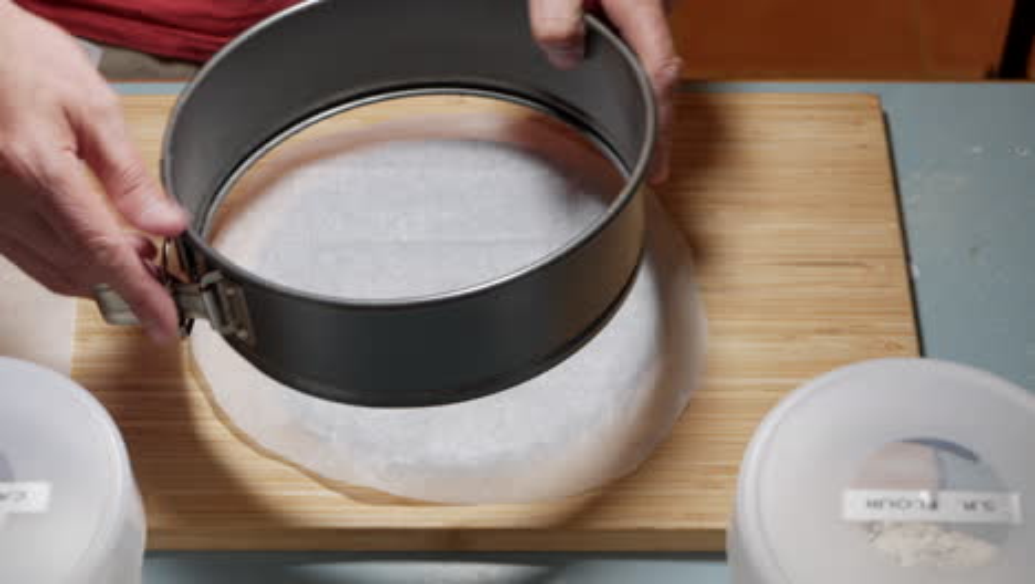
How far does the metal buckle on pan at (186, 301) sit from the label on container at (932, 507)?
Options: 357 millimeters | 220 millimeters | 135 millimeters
357 millimeters
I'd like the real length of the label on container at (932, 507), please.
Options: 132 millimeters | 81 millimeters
81 millimeters
